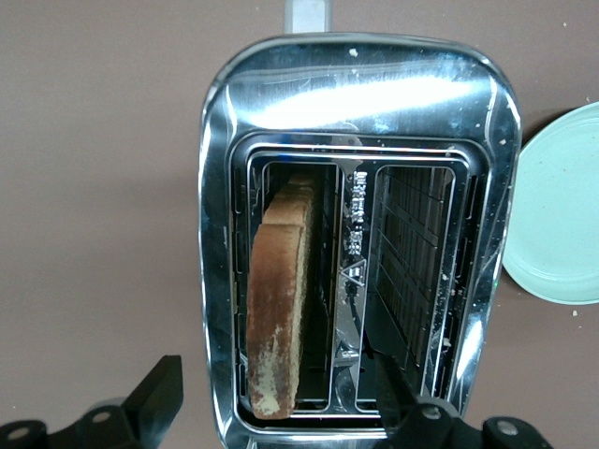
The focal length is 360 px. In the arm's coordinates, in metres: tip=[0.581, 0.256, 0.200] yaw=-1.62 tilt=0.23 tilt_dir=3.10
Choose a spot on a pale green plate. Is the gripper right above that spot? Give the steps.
Pale green plate: at (552, 245)
Where the gripper would land: (279, 365)
Offset right in the picture: about 0.268 m
Offset up in the picture: about -0.026 m (measured in the arm's xy plane; from this camera angle, the point appears above the landing spot)
Picture right, in the arm's axes = (cos(yaw), sin(yaw)) = (cos(-1.62), sin(-1.62)) = (-0.049, -0.999)
Picture up, in the arm's axes = (-sin(yaw), cos(yaw)) = (0.999, -0.049)
Move = offset right * picture right + offset up * picture up = 0.268 * (-0.049, -0.999) + (-0.026) * (0.999, -0.049) = (-0.039, -0.266) m
Target = tip + move = (0.581, 0.256) + (-0.039, -0.266) = (0.542, -0.010) m
Length of the move = sqrt((-0.039)^2 + (-0.266)^2) = 0.269 m
Lined up (within 0.02 m)? 0.269 >= 0.02, so no
